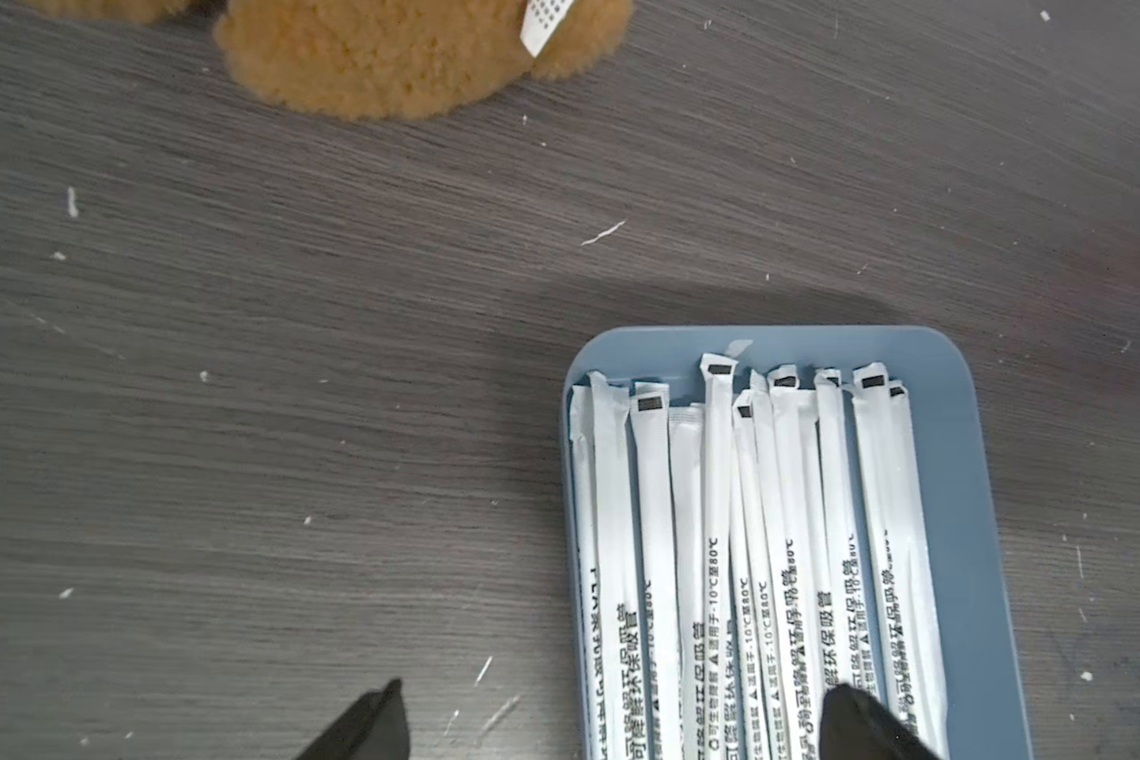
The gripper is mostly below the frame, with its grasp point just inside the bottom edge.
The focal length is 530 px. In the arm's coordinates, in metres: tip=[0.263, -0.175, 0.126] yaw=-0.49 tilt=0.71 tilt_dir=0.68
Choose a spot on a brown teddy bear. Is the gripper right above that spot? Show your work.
Brown teddy bear: at (345, 40)
Where the gripper would land: (504, 622)
Error right in the image: about -0.064 m
Error up in the image: about 0.181 m
Image right, in the arm's axes = (cos(yaw), sin(yaw)) = (cos(-0.49), sin(-0.49)) = (0.882, -0.471)
Image up, in the arm's axes = (-sin(yaw), cos(yaw)) = (0.471, 0.882)
Move = error right * image right + error up * image up = -0.064 * (0.882, -0.471) + 0.181 * (0.471, 0.882) = (0.029, 0.190) m
New position = tip + move = (0.263, -0.175) + (0.029, 0.190) = (0.292, 0.015) m
Distance to move = sqrt(0.029^2 + 0.190^2) = 0.192 m
Lined up (within 0.02 m)? 0.192 >= 0.02, so no
